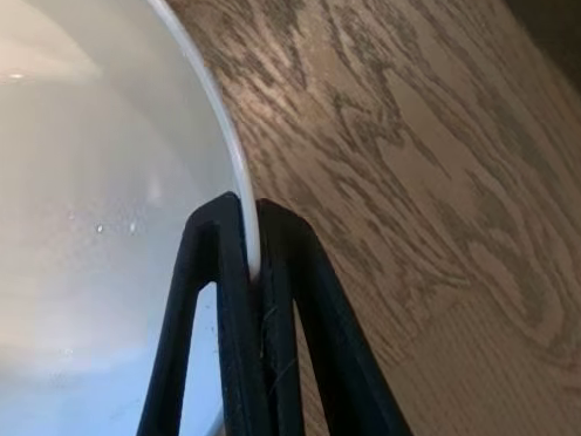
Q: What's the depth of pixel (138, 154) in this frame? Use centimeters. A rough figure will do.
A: 16 cm.
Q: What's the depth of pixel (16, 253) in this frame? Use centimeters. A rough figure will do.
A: 18 cm.
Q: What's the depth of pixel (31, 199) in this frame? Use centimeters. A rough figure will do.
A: 17 cm.
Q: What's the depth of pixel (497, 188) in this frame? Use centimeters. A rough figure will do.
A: 63 cm.
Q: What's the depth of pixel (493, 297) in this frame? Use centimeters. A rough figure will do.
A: 64 cm.
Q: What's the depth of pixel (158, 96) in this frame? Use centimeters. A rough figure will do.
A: 16 cm.
